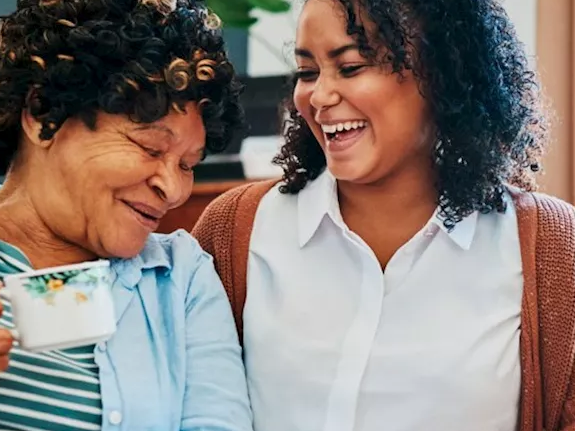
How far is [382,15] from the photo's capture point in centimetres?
145

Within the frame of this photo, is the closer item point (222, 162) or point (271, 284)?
point (271, 284)

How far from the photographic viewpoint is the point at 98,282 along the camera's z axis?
105 centimetres

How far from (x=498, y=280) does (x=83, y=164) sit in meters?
0.51

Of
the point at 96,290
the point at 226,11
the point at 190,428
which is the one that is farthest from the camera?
the point at 226,11

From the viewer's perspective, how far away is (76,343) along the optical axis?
105 centimetres

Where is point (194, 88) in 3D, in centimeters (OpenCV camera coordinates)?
(-11, -15, 136)

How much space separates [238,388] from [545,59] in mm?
1703

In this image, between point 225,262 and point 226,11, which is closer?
point 225,262

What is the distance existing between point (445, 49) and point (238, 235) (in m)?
0.35

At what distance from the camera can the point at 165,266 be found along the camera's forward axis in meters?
1.40

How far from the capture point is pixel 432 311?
1.41 m

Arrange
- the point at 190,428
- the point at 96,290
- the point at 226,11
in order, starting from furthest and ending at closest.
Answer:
the point at 226,11 > the point at 190,428 > the point at 96,290

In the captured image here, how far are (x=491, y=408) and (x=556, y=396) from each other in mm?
77

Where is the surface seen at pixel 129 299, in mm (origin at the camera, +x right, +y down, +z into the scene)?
(-183, 97, 1351)

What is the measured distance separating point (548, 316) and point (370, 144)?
0.98 ft

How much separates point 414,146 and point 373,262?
171 millimetres

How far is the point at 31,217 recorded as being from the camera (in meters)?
1.37

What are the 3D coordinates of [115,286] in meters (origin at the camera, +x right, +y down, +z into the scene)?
(-0.20, 0.08, 1.36)

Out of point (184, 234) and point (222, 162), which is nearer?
point (184, 234)

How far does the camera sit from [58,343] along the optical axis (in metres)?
1.03

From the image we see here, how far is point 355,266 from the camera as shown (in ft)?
4.78

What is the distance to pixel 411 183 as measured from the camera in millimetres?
1525
